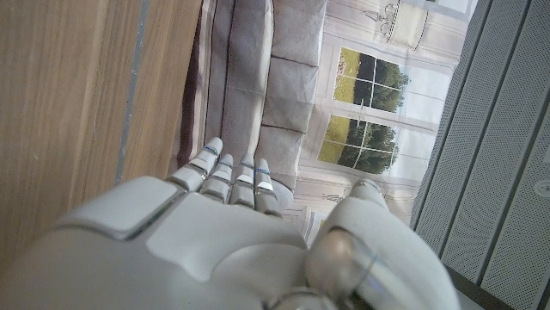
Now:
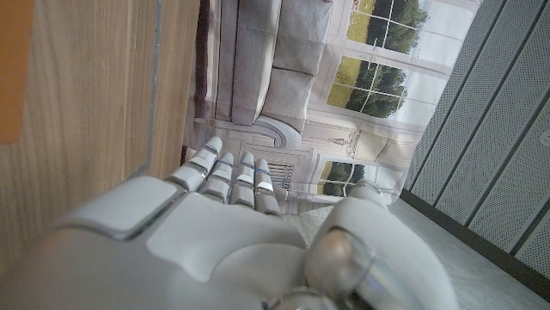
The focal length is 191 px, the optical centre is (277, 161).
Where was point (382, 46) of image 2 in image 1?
[369, 105]
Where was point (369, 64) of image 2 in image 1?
[359, 122]
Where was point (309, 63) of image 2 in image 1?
[299, 121]
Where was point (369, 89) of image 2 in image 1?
[361, 146]
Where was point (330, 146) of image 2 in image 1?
[324, 204]
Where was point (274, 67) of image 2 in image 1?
[263, 125]
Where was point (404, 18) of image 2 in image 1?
[387, 81]
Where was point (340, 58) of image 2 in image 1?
[329, 117]
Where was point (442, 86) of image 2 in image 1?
[431, 142]
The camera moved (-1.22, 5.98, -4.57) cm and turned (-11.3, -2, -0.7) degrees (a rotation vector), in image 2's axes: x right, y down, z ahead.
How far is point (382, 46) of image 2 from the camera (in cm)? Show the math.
In image 1: (369, 105)
Lens distortion: small, but non-square pixels can throw off triangulation
Depth by eye ≈ 61.0 cm
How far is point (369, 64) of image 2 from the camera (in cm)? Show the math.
In image 1: (359, 122)
Lens distortion: small, but non-square pixels can throw off triangulation
Depth by eye ≈ 62.0 cm
